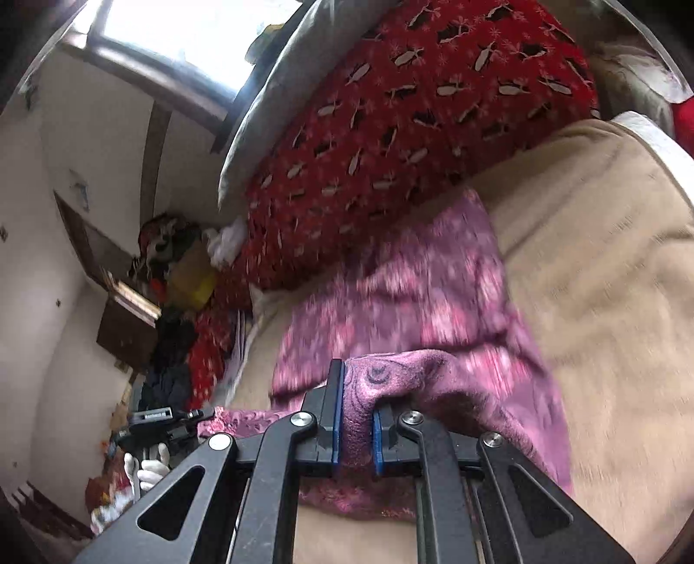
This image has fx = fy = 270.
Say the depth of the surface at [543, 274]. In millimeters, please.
Around 180 mm.

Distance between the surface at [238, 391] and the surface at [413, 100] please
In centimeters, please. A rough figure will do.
Around 74 cm.

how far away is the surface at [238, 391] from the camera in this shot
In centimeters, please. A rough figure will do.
Around 64 cm.

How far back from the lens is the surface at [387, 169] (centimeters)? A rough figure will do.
Around 41 cm.

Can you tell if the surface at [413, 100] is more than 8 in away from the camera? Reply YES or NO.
YES.

